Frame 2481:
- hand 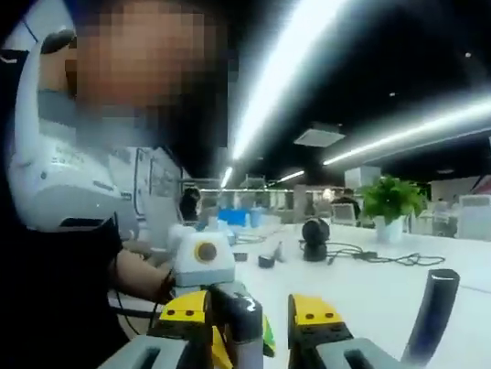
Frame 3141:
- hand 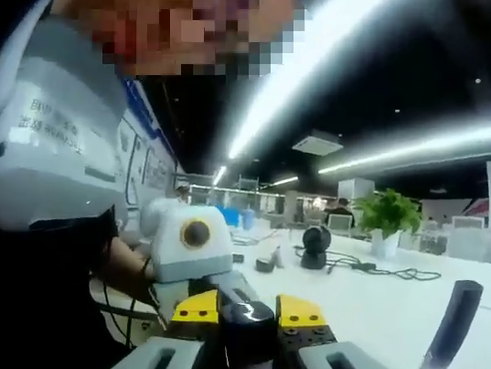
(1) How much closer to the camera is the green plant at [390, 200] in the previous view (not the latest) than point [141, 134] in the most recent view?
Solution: 2.03 metres
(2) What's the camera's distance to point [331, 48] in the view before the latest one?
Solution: 1.62 metres
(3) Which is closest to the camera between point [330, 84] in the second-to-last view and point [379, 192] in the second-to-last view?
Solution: Point [379, 192] in the second-to-last view
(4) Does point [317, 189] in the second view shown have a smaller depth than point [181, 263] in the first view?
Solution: No
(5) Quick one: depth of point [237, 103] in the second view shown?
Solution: 3.05 metres
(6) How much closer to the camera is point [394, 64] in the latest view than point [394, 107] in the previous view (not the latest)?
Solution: 0.87 metres
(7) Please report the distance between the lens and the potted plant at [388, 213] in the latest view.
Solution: 0.65 metres
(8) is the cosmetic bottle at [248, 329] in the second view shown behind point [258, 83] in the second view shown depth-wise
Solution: No
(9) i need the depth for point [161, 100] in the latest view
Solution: 2.84 metres
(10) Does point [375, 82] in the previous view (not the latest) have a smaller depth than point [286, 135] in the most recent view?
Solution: Yes
